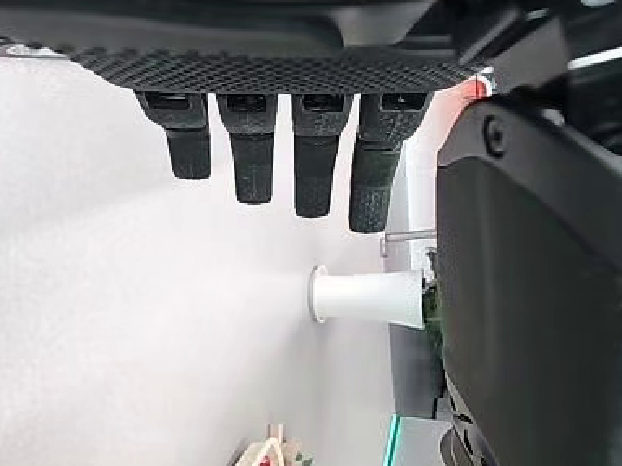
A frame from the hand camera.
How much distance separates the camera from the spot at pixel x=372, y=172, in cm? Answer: It's about 16.5 cm away.
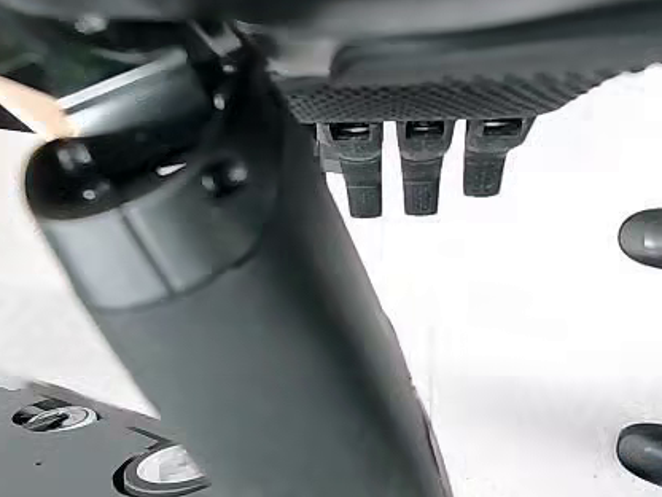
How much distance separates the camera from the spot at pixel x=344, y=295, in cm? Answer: It's about 6.6 cm away.
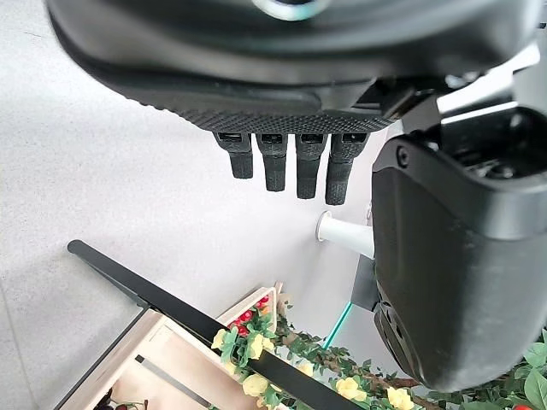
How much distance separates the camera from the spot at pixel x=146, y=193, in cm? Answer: It's about 72.8 cm away.
